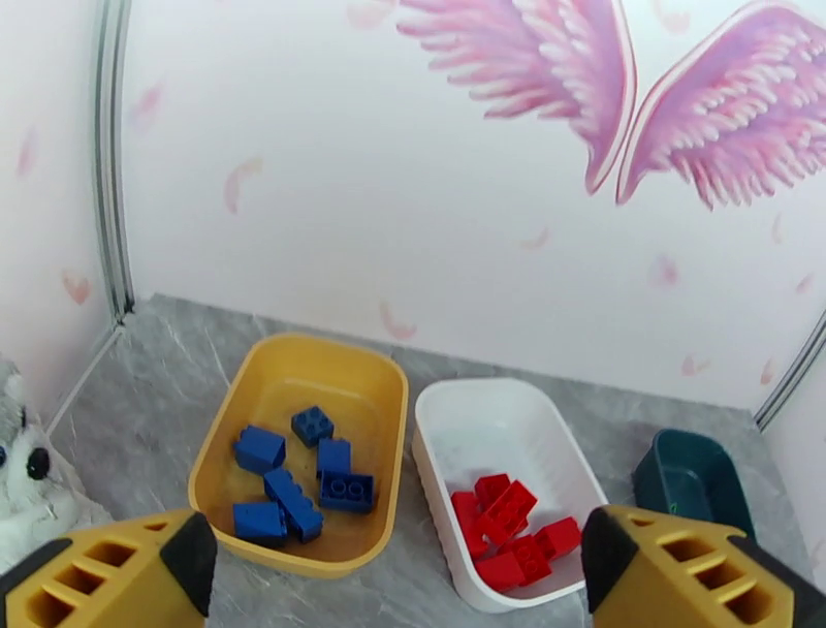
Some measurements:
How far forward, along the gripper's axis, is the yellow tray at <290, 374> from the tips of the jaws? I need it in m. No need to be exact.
Around 0.34 meters forward.

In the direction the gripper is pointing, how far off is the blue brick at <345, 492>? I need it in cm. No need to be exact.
20 centimeters or so.

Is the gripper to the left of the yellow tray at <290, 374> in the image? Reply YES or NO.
NO

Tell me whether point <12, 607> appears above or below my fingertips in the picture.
Point <12, 607> appears below the fingertips in the picture.

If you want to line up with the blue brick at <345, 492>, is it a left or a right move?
Pretty sure it's left.

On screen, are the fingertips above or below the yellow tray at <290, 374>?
In the picture, the fingertips are below the yellow tray at <290, 374>.

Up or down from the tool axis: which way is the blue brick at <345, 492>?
It's down.

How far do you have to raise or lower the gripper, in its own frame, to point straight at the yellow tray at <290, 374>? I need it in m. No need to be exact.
Go 0.18 meters down.

